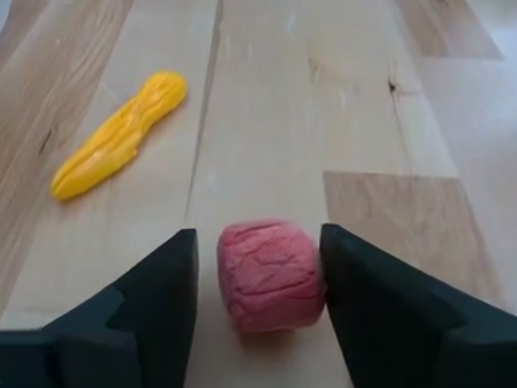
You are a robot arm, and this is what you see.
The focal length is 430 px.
width of the pepper at (110, 150) in scene: 1.5 centimetres
the pepper at (110, 150) z-depth: 14.4 centimetres
